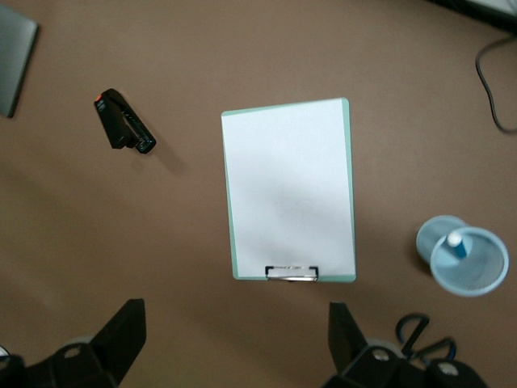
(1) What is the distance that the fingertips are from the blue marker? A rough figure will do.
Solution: The blue marker is located 340 millimetres from the end effector's fingertips.
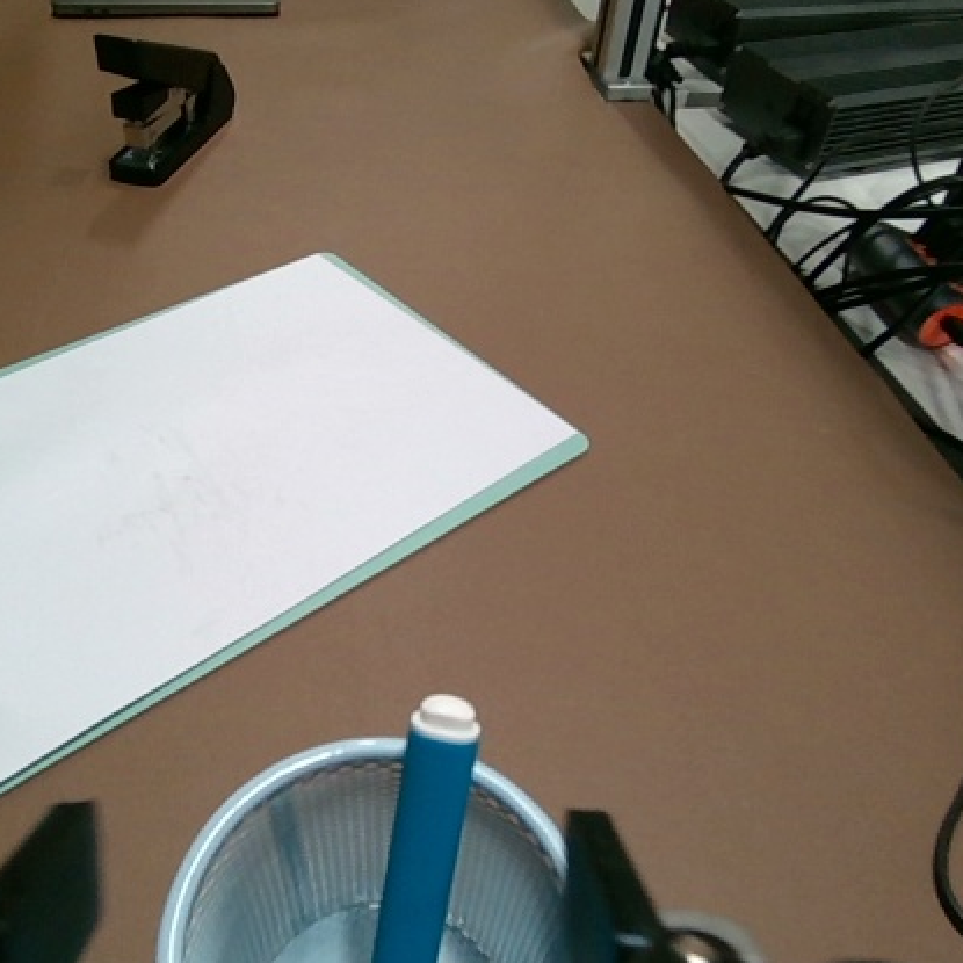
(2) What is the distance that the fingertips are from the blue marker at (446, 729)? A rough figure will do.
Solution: The blue marker is located 36 millimetres from the end effector's fingertips.
